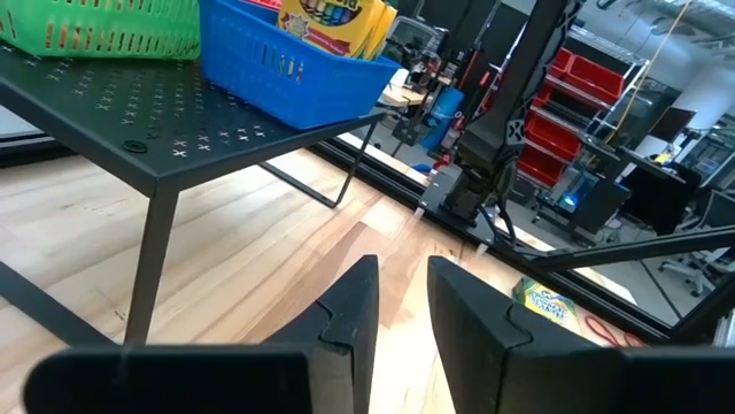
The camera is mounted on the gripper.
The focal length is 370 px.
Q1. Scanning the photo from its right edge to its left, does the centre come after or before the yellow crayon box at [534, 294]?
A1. After.

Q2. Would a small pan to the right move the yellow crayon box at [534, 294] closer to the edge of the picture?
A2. No.

